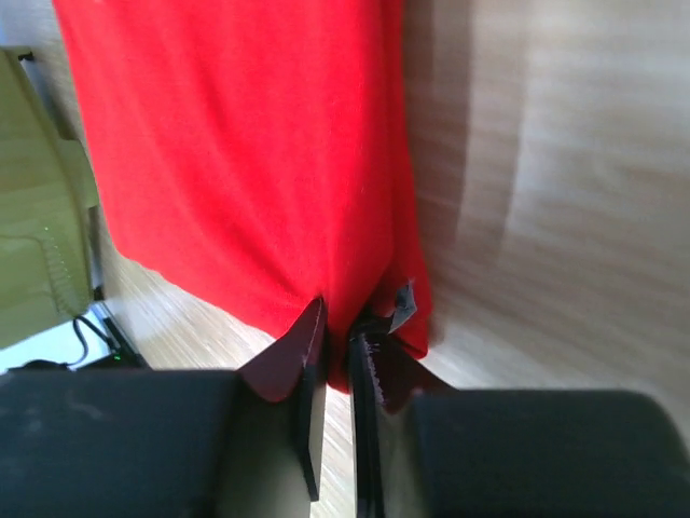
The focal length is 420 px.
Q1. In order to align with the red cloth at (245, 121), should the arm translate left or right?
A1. Hmm, left.

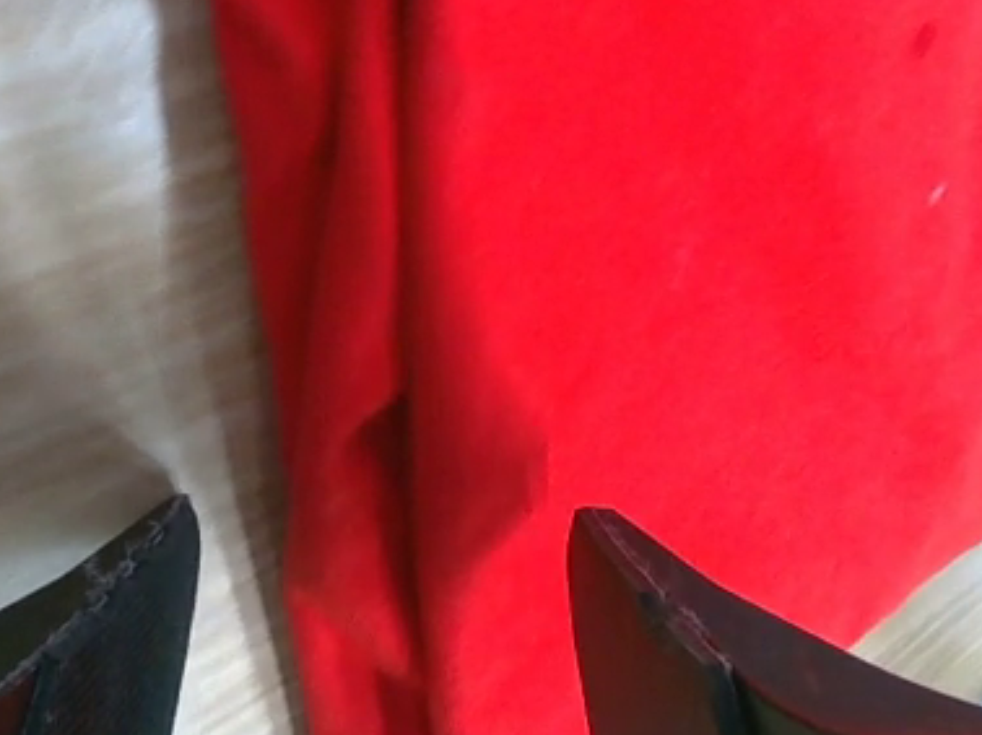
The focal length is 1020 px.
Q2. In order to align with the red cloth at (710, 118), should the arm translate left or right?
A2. Hmm, right.

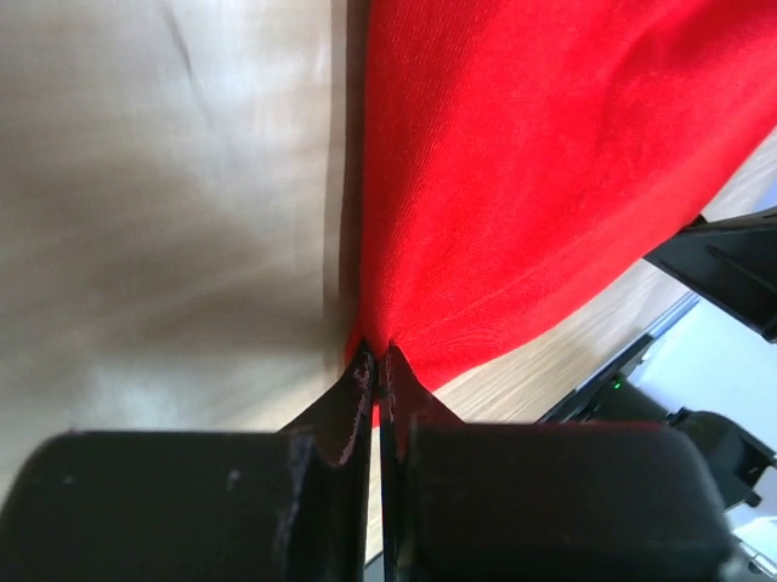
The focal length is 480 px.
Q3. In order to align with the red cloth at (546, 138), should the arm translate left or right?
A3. Hmm, right.

